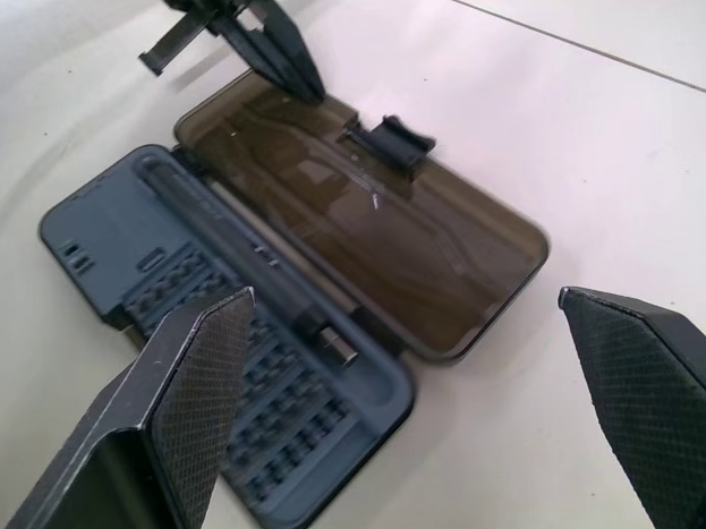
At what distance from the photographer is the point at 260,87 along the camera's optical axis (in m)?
0.272

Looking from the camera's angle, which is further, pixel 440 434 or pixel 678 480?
pixel 440 434

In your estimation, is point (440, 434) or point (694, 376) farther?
point (440, 434)

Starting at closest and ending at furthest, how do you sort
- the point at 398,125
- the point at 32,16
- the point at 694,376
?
the point at 694,376, the point at 398,125, the point at 32,16

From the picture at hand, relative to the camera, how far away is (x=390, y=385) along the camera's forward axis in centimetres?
18.1

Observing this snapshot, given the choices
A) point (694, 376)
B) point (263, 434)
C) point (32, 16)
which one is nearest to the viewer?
point (694, 376)

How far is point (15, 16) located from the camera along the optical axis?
349 mm

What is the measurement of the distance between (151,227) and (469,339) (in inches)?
6.48

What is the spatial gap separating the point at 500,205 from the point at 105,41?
0.307m

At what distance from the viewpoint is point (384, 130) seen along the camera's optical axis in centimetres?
24.4

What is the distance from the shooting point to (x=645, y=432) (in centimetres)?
7.2

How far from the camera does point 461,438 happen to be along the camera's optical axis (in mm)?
178

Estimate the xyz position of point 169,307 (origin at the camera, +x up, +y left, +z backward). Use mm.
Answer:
(-20, 84, -203)

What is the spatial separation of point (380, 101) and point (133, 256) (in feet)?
0.539

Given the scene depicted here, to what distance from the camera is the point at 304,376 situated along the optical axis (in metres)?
0.184

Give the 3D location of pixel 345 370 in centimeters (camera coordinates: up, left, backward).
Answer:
(-4.4, 0.3, -18.5)

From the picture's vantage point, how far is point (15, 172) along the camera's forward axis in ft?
0.883

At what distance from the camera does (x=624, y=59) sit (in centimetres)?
26.9

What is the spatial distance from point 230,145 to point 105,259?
0.092 m

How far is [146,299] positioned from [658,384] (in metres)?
0.198

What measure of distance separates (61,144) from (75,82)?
2.34 inches

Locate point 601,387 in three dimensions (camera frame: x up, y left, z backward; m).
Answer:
(-0.024, -0.048, -0.086)

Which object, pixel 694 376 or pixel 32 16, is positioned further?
pixel 32 16
